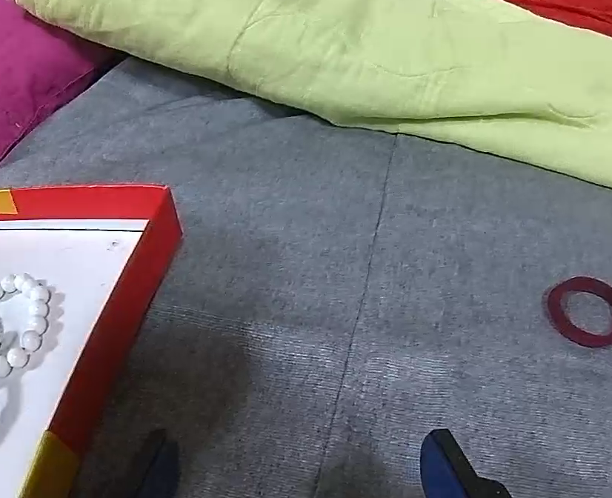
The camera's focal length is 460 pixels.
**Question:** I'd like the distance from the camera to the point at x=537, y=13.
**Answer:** 64 centimetres.

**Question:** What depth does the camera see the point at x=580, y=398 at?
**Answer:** 17 centimetres.

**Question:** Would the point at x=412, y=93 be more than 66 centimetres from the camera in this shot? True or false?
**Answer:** False.

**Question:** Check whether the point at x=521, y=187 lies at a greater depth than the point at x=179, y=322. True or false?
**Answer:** True.

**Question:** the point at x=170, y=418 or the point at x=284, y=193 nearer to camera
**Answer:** The point at x=170, y=418.

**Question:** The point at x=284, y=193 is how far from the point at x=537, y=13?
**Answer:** 67 centimetres.

